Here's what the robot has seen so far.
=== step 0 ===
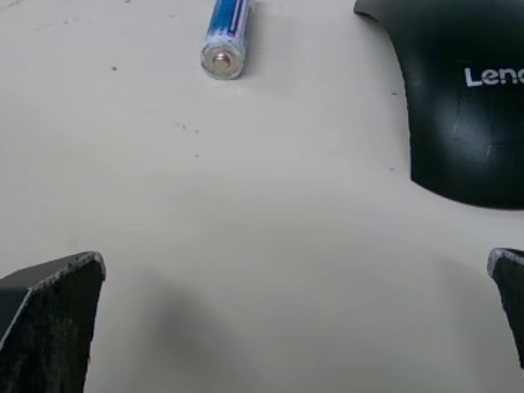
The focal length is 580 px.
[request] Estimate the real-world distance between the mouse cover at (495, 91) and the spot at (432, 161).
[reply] 2.3 centimetres.
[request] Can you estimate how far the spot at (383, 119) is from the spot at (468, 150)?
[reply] 3.2 centimetres.
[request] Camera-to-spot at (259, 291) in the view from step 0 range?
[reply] 12.5 centimetres.
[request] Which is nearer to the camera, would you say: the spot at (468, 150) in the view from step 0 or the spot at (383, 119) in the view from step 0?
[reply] The spot at (468, 150) in the view from step 0.
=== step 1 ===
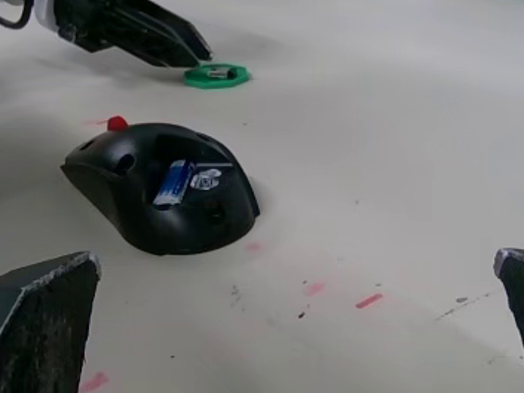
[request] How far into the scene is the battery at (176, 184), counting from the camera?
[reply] 23.9 centimetres.
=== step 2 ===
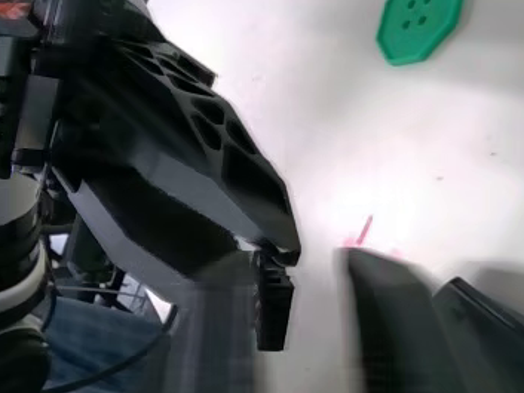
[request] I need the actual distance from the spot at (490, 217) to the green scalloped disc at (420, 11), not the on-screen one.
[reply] 10.3 centimetres.
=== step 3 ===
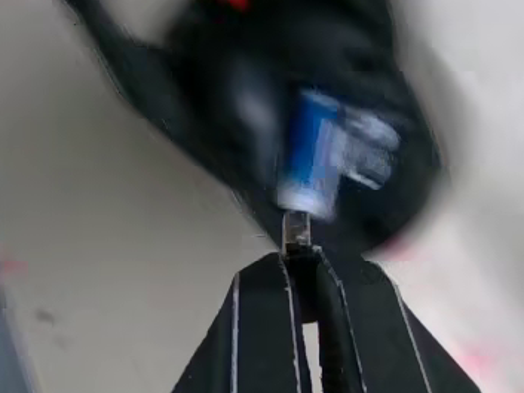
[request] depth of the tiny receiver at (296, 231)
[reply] 9.8 centimetres.
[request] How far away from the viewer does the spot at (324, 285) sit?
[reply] 8.1 centimetres.
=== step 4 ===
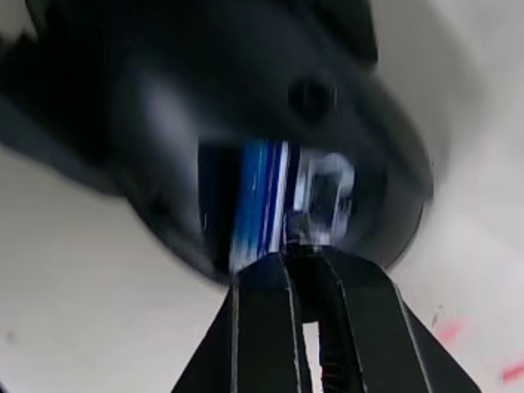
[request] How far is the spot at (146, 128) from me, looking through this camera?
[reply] 12.1 centimetres.
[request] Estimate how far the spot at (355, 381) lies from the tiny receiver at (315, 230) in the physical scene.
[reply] 6.1 centimetres.
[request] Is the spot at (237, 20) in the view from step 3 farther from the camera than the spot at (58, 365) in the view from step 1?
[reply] Yep.
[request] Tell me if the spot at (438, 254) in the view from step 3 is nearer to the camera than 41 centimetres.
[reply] Yep.
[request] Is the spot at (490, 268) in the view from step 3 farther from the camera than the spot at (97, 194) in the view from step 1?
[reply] Nope.
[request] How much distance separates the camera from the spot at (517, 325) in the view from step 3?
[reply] 16.0 centimetres.
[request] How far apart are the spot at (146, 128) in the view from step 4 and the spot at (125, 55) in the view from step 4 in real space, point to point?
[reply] 1.5 centimetres.
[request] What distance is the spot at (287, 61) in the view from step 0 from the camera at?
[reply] 19.2 centimetres.
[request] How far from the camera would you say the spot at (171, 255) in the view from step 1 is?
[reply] 22.9 centimetres.
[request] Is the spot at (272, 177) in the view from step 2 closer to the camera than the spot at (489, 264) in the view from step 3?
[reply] Yep.
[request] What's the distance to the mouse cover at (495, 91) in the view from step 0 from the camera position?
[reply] 15.0 centimetres.
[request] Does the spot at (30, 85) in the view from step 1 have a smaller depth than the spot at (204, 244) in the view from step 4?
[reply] Nope.
